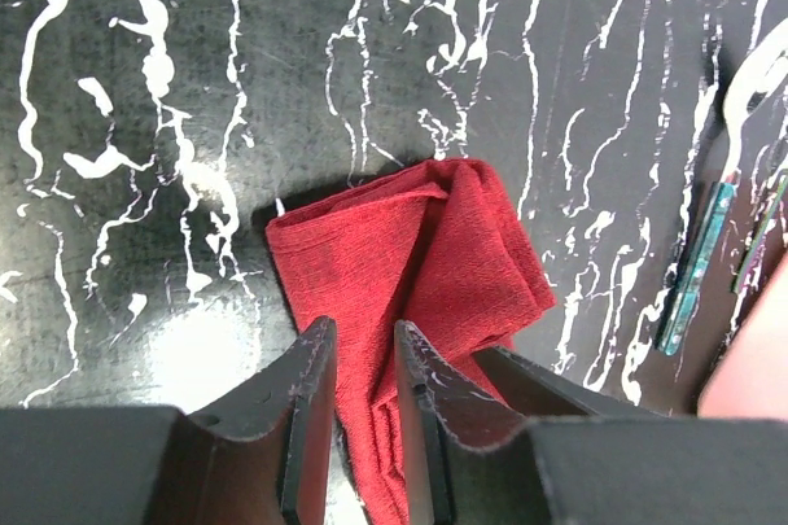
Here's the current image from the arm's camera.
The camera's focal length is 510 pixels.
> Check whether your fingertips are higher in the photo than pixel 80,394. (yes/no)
Yes.
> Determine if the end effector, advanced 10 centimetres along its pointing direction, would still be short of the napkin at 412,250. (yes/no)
no
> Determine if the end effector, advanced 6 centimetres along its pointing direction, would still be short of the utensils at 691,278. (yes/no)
yes
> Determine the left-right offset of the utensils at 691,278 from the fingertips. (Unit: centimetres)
About 20.5 centimetres to the right, I think.
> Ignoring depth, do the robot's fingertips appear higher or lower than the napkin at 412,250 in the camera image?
In the camera image, the robot's fingertips appear lower than the napkin at 412,250.
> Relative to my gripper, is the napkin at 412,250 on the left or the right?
Confirmed: right.
